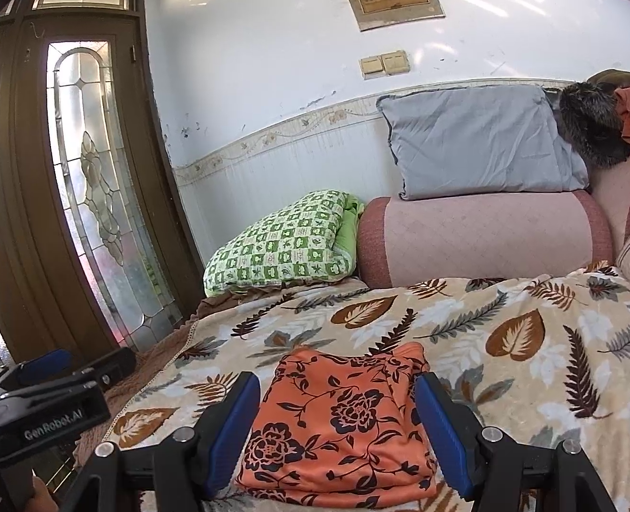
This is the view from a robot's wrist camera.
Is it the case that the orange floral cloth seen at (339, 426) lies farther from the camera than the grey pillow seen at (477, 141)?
no
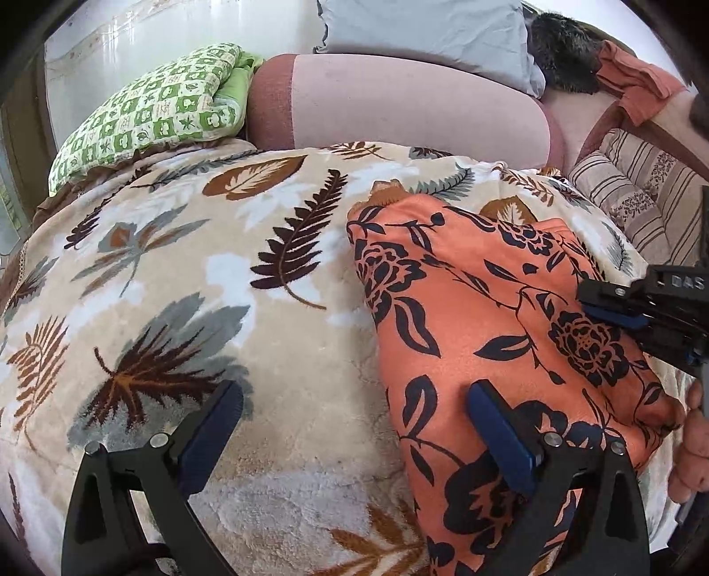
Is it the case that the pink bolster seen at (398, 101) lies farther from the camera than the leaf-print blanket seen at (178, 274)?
yes
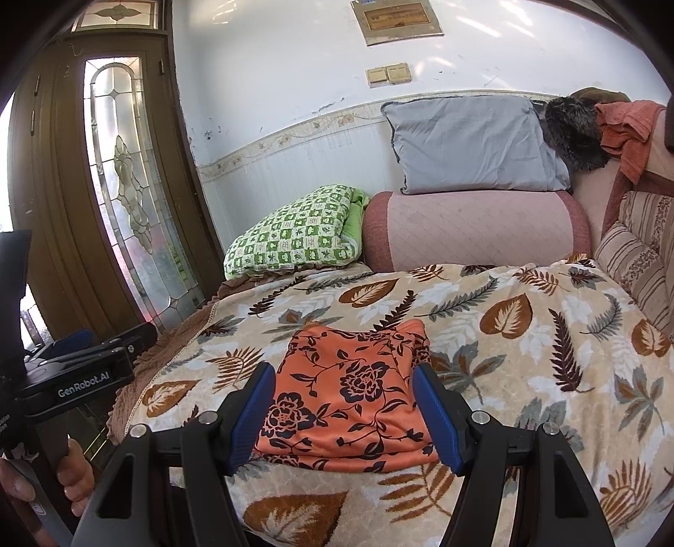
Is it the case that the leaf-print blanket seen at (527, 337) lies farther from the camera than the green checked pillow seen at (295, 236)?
no
